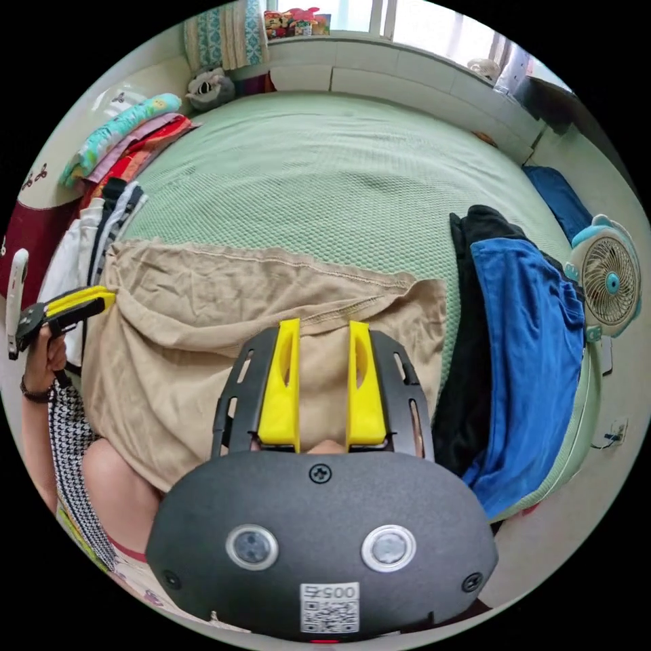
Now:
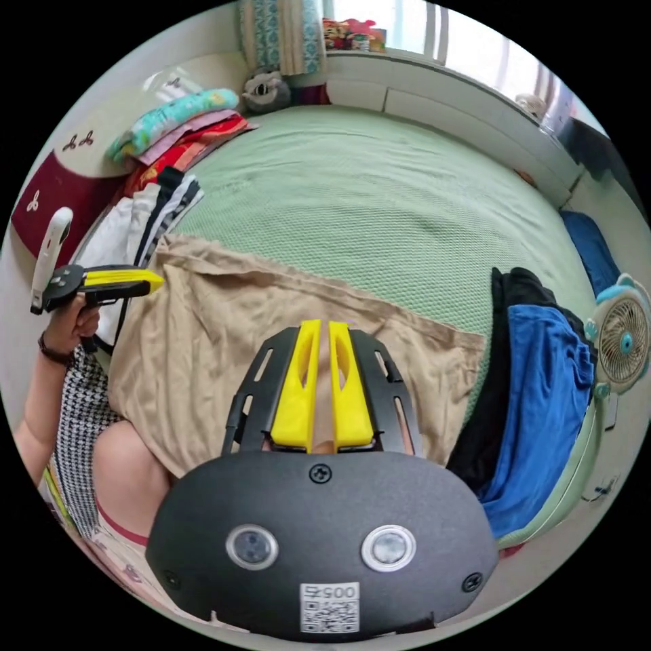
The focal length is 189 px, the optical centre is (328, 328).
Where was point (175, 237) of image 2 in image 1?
[122, 244]
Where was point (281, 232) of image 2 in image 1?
[218, 215]
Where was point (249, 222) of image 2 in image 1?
[188, 214]
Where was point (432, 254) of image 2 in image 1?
[379, 209]
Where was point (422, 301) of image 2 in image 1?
[372, 256]
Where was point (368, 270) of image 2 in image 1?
[308, 234]
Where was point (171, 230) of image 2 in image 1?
[119, 239]
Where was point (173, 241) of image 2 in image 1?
[121, 249]
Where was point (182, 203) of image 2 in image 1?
[127, 211]
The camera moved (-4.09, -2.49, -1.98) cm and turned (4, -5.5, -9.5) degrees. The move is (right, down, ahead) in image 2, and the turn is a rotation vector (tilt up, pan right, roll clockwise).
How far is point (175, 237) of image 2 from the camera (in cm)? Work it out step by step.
Match in image 1: (122, 244)
Lens distortion: too large to triangulate
Depth by eye ≈ 29.0 cm
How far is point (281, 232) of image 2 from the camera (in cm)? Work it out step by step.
Match in image 1: (218, 215)
Lens distortion: too large to triangulate
Depth by eye ≈ 28.3 cm
